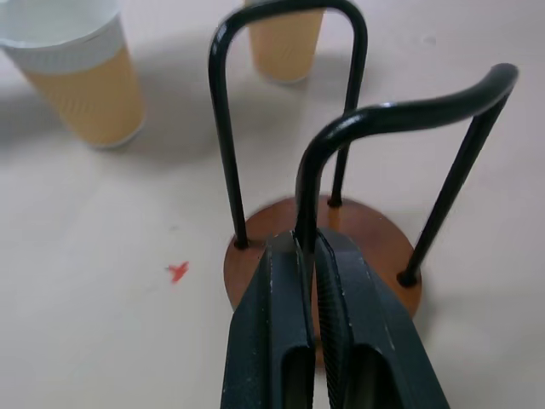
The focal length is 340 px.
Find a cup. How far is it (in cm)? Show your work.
Position in the image: (66, 46)
Edges: (31, 82), (128, 55)
Span in pixels = √((128 − 31)² + (82 − 55)²) = 101 px
Real span ≈ 6.0 cm
Distance = focal length × real span ÷ span in pixels = 340 × 6.0 ÷ 101 = 20.2 cm
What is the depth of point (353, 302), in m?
0.065
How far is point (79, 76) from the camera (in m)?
0.199
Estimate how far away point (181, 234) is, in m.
0.210
